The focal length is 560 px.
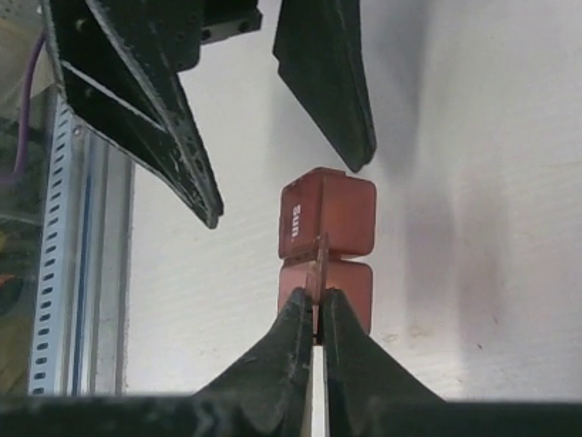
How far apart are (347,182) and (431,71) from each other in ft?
0.333

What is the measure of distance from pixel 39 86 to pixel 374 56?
0.379m

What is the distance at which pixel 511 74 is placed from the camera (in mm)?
228

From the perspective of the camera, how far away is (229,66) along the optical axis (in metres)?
0.351

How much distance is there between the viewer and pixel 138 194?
38.2 centimetres

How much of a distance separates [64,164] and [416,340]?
1.133ft

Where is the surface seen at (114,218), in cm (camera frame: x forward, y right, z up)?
(40.2, -12.5, 0.0)

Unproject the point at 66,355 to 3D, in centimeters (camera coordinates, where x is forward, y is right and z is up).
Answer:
(40.1, -16.0, -9.8)

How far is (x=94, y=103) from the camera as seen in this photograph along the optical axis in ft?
0.703

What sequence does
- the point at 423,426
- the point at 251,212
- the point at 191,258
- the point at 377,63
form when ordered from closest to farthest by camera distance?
the point at 423,426 → the point at 377,63 → the point at 251,212 → the point at 191,258

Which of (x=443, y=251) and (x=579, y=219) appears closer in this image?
(x=579, y=219)

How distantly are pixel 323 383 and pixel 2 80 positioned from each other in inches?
24.47

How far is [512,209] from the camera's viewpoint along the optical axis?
215mm

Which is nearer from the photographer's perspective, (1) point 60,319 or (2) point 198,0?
(2) point 198,0

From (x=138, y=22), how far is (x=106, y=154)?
269 millimetres

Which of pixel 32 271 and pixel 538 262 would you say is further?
pixel 32 271

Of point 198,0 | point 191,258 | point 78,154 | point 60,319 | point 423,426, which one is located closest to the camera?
point 423,426

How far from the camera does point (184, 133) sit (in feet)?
0.613

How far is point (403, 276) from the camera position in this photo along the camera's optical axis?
0.239 metres

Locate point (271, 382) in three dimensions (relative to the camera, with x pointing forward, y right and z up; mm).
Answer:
(85, -3, -25)

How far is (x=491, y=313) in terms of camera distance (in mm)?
211

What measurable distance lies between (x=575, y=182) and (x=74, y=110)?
0.624ft

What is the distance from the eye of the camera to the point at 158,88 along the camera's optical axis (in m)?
0.182
